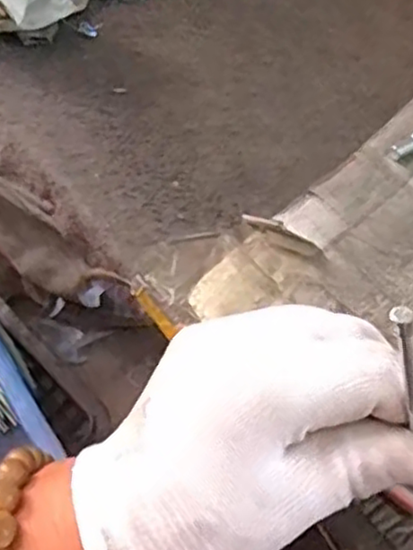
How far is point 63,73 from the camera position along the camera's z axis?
396 millimetres

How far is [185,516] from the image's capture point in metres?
0.23

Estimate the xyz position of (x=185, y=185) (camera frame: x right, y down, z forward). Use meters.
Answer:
(-0.011, -0.048, 0.353)

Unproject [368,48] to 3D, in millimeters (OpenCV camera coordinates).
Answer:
(100, -141, 409)

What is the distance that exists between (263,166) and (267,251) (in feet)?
0.19

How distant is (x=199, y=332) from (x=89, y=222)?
0.10 meters

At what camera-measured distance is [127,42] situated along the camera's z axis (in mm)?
415

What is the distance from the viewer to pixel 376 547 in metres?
0.26

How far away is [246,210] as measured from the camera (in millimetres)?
345

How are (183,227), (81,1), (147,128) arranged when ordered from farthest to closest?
(81,1) → (147,128) → (183,227)

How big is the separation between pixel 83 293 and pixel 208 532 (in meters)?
0.64

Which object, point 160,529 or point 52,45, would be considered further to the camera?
point 52,45

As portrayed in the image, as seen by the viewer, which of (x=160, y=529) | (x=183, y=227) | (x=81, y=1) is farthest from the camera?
(x=81, y=1)

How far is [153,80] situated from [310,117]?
0.10 metres

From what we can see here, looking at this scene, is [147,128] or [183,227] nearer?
[183,227]

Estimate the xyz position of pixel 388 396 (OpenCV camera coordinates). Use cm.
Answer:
(5.8, 3.8, 22.7)

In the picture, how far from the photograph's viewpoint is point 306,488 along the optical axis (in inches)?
9.17

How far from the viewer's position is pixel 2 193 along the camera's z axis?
817 mm

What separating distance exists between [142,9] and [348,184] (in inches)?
7.73

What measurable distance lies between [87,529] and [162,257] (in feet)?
0.42

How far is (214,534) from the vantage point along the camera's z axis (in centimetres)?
23.0

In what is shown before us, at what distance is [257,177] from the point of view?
14.00 inches
